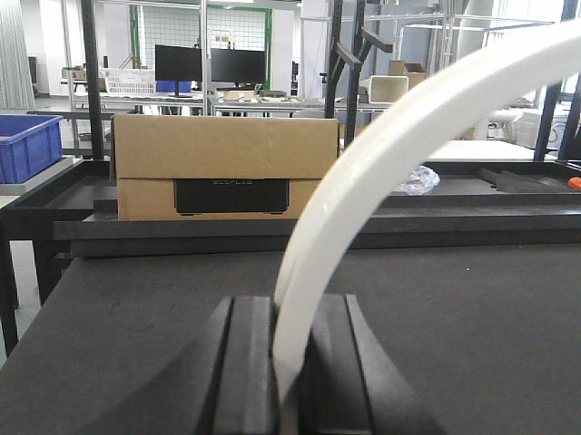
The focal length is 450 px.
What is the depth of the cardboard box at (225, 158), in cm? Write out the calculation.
Real size ~ 21.2 cm
Endpoints: (225, 117), (225, 218)
Size in pixels = 218 - 117 = 101 px
Distance from the camera = focal length * real size / size in pixels = 450 * 21.2 / 101 = 94.5 cm
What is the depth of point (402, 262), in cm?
95.1
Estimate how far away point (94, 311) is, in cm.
73.2
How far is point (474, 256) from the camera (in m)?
0.99
